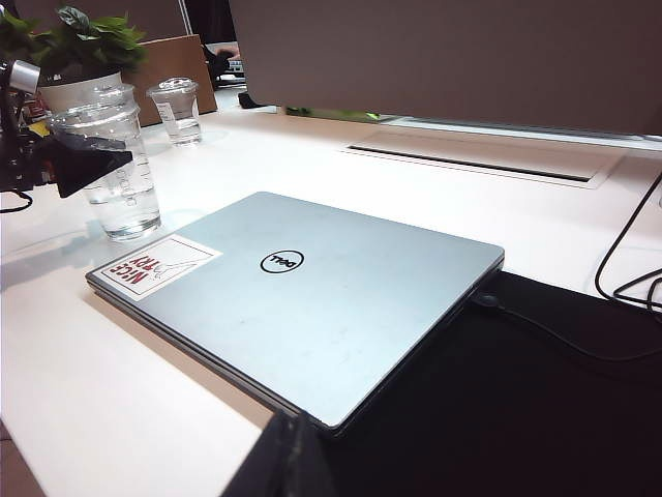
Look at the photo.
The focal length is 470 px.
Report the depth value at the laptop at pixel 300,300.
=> 36.9 cm
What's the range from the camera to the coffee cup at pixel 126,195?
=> 52.8 cm
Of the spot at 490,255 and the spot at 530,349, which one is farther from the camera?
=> the spot at 490,255
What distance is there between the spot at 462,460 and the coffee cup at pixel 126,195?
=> 44.4 cm
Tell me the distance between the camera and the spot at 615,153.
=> 60.6 cm
